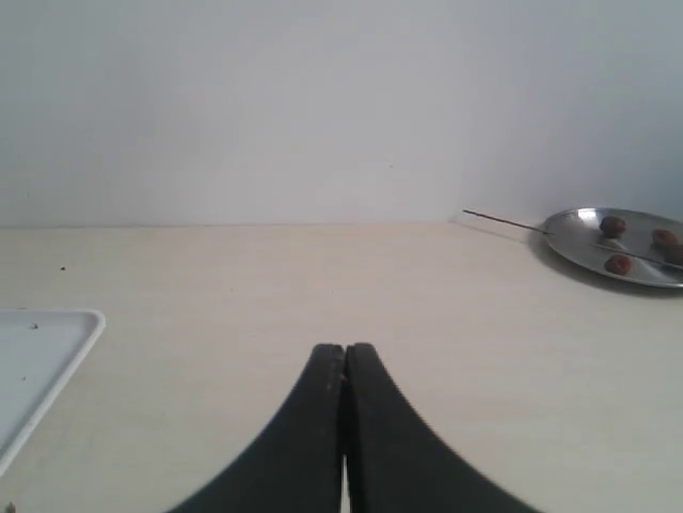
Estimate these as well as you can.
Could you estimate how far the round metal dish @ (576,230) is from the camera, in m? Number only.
0.639
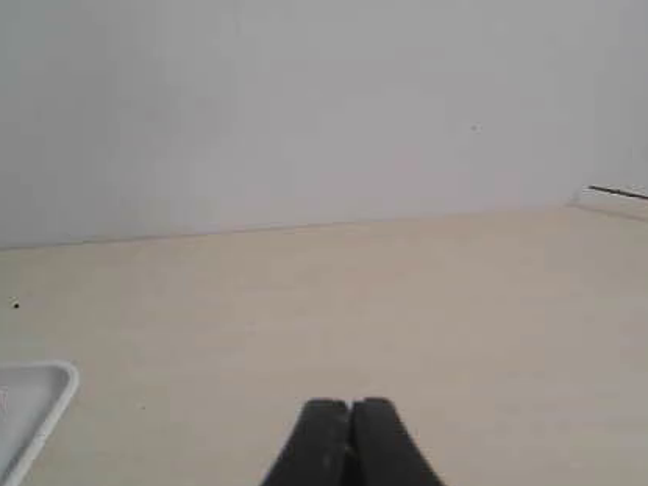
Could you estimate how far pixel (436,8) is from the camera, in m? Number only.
0.605
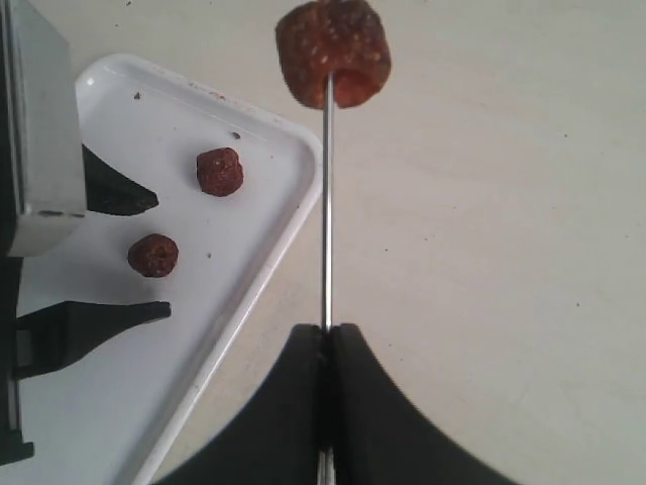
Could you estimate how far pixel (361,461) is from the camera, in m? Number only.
0.065
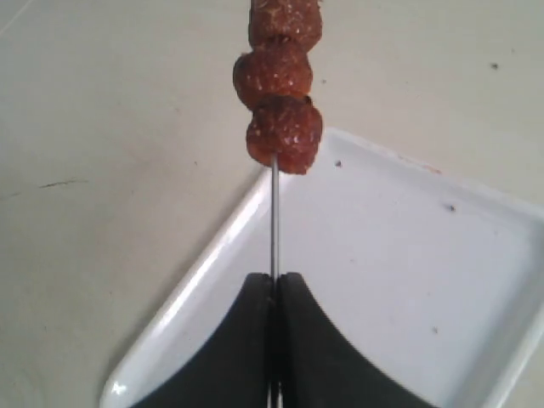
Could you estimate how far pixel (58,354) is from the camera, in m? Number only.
0.325
